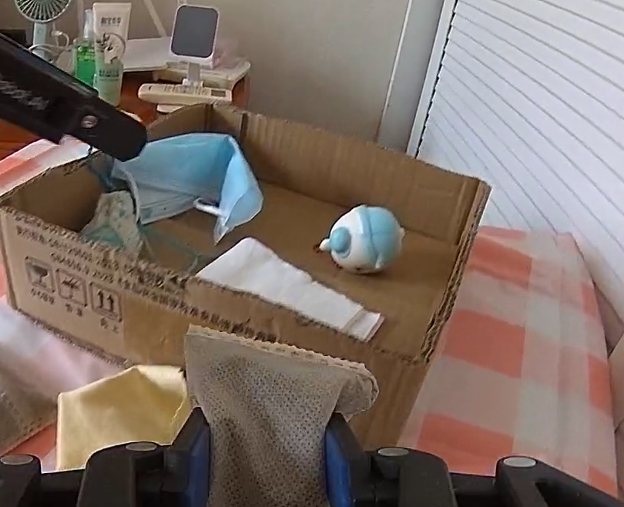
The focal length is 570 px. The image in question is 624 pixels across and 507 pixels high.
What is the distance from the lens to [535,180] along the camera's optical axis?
2.138ft

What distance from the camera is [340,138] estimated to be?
18.59 inches

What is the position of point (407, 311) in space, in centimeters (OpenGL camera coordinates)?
(6.3, -3.8, -37.5)

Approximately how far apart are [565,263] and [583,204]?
0.084 metres

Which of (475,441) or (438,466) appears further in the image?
(475,441)

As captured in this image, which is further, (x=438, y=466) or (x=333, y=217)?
(x=333, y=217)

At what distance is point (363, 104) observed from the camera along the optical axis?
1118 millimetres

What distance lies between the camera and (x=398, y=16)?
1.021 m

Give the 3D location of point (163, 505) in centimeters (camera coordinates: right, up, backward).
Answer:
(-2.5, -4.2, -8.8)

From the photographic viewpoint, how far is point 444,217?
0.470 meters

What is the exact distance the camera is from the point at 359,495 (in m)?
0.092

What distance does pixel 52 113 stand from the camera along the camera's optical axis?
0.545ft

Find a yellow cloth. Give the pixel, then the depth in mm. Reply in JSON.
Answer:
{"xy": [119, 414], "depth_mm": 259}

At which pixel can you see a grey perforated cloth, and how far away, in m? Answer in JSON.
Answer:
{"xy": [270, 441], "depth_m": 0.127}

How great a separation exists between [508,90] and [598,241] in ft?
1.007

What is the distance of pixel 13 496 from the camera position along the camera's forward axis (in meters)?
0.069

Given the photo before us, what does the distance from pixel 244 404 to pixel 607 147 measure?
0.511 m

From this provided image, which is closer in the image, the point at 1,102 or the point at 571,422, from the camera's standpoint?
the point at 1,102

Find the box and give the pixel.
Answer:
(212,318)

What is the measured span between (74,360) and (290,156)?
0.262 meters
